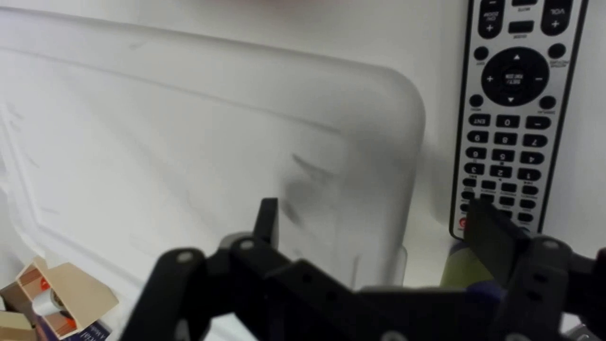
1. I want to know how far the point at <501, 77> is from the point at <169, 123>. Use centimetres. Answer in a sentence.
As the crow flies, the point at <501, 77> to the point at <169, 123> is 17.7 cm.
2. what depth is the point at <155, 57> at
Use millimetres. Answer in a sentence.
From the viewpoint of this photo, the point at <155, 57> is 160 mm away.
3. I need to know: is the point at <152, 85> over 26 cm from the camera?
no
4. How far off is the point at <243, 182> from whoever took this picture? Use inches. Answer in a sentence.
The depth of the point at <243, 182> is 6.6 in.
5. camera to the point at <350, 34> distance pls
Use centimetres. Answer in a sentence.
The point at <350, 34> has a depth from the camera of 23.4 cm.
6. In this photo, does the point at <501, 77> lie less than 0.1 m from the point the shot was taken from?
no
